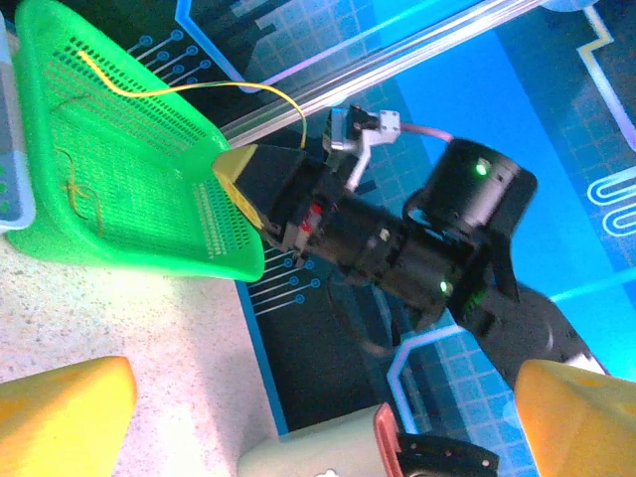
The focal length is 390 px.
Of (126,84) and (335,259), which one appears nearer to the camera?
(335,259)

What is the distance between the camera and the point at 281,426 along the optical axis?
2.262 ft

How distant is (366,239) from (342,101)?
1.836 feet

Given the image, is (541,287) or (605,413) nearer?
(605,413)

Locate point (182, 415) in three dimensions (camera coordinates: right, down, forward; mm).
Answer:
(-160, 210, 454)

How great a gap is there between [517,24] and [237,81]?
19.88 inches

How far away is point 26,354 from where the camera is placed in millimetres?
314

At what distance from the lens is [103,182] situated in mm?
468

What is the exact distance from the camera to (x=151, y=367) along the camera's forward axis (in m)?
0.44

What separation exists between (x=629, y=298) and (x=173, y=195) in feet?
2.37

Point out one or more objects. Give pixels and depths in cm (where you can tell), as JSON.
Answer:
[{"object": "green plastic basket", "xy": [149, 209], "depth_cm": 53.6}, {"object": "thin yellow cable", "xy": [179, 88]}]

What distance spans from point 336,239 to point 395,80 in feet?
1.87

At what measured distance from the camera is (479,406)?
62.7cm

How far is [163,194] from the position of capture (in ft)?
1.90

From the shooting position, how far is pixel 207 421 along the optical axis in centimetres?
49.1

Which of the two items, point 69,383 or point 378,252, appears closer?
point 69,383

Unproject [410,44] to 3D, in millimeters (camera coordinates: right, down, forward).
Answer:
(170, -354, 703)

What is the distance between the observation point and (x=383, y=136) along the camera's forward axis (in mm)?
306
